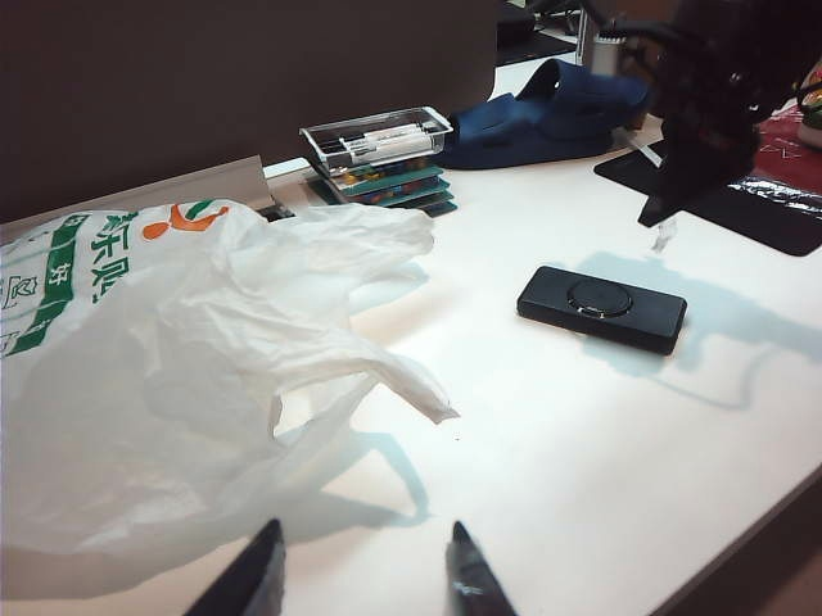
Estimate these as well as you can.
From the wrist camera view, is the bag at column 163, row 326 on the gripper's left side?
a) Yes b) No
a
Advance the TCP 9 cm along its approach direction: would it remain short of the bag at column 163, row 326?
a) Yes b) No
a
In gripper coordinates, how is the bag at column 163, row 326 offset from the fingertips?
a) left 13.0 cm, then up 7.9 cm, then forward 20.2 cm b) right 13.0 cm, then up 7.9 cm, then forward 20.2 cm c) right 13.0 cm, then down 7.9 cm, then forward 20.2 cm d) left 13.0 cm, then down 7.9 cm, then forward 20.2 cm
d
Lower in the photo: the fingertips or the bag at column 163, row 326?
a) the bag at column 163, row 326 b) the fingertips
b
